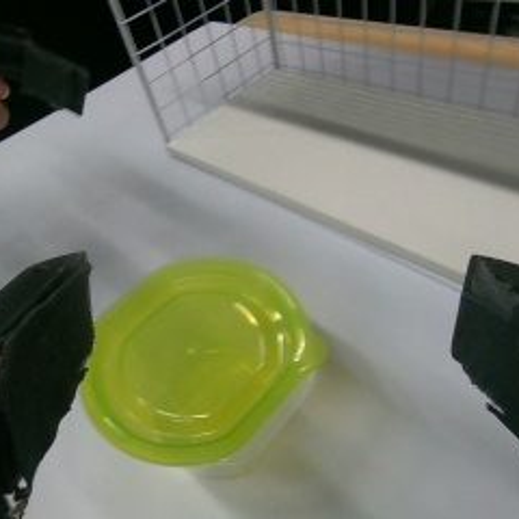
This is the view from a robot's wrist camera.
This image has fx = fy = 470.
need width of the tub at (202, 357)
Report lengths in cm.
10.0 cm
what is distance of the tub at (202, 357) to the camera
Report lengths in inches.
8.2 in
